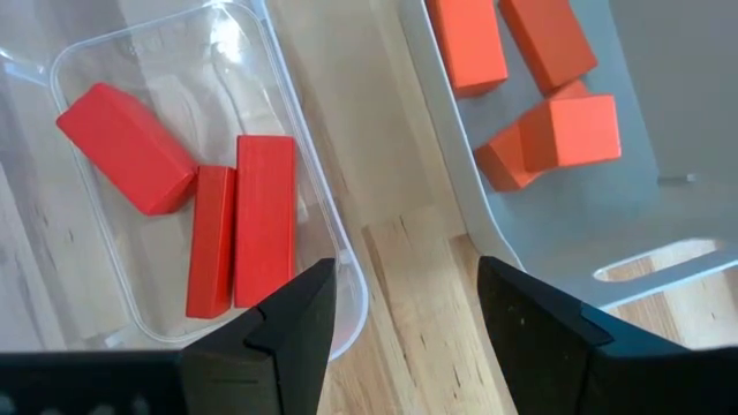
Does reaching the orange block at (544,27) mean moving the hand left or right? right
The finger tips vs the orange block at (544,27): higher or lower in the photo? lower
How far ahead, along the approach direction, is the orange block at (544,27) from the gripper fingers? 13.5 cm
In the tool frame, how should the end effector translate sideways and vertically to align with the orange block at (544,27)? right: 8.4 cm, up: 7.8 cm
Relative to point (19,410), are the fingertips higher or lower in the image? higher
